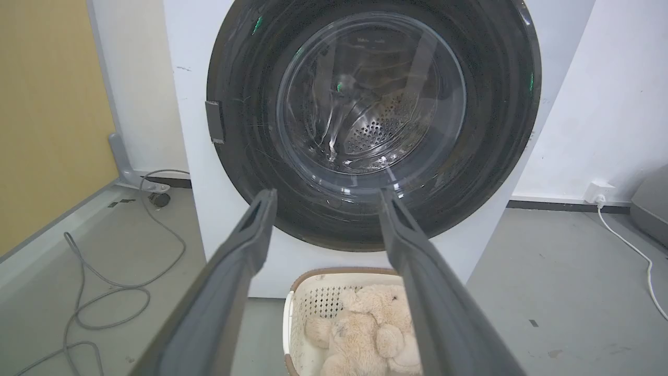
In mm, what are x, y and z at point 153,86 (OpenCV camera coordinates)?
(-632, -335, 880)

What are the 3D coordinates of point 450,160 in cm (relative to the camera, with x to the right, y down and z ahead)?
(21.5, -3.8, 46.4)

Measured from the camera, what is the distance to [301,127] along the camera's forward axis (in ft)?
1.50

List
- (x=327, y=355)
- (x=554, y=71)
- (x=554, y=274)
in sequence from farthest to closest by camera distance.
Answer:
(x=554, y=274), (x=327, y=355), (x=554, y=71)

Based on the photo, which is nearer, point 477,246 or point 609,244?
point 477,246

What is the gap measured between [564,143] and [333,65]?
3.682 ft

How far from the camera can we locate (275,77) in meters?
0.39

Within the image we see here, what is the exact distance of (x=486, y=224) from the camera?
52.7 cm

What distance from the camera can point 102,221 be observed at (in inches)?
33.69

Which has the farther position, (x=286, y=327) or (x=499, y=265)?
(x=499, y=265)

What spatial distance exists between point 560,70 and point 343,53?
34.3cm

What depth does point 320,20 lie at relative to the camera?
350mm

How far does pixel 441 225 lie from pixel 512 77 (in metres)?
0.27

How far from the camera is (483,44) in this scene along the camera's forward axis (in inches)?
13.74

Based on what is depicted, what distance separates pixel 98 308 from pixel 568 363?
1.13m

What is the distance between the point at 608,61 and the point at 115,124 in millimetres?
1813

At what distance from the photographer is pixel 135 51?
2.701 feet

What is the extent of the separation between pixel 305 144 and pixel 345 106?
0.10 meters

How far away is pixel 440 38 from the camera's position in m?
0.37

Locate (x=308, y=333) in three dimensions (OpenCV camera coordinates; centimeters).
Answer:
(-5.5, 34.1, 56.6)

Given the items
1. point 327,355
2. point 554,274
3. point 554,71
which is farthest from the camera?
point 554,274

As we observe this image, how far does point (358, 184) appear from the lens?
51.7 cm
